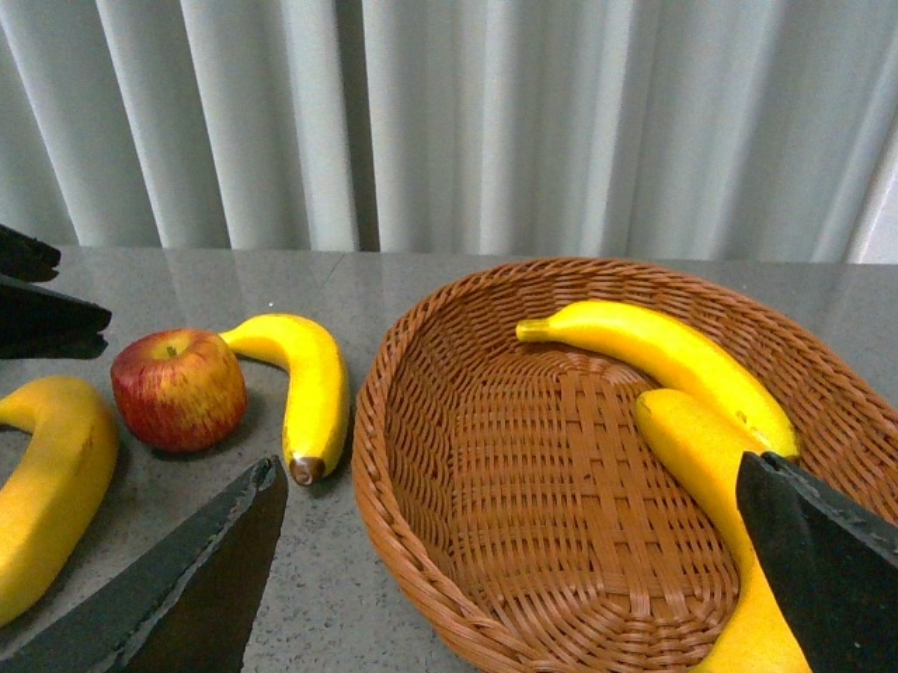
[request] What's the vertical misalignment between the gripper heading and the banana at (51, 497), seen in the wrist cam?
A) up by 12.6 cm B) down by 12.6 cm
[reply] B
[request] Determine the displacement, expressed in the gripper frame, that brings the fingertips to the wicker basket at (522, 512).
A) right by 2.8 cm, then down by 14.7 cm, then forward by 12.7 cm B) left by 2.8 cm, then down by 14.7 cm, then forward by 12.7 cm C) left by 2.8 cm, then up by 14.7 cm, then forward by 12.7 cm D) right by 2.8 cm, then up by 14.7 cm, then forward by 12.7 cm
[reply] A
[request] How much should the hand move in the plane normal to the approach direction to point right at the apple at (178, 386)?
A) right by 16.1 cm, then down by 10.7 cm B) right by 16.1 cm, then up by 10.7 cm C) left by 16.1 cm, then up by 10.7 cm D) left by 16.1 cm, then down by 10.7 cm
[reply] D
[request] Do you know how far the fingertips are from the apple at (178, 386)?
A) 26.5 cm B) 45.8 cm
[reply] A
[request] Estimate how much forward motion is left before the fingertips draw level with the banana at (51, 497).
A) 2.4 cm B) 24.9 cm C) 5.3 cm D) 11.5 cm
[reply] D
